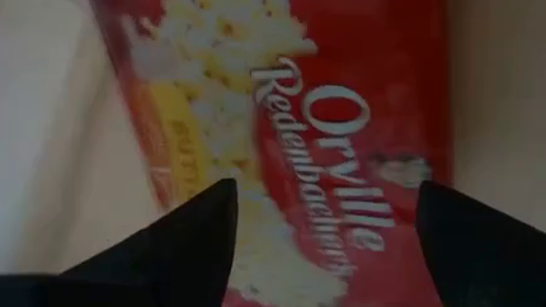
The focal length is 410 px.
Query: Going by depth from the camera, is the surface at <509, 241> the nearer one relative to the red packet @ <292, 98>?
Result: yes
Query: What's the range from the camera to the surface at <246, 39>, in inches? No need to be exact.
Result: 5 in
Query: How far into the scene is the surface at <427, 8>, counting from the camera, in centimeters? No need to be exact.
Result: 10 cm
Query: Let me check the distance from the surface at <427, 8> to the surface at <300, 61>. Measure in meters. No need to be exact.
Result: 0.04 m
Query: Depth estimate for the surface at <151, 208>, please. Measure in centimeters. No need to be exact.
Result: 20 cm
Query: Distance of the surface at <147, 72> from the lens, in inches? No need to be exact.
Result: 5 in
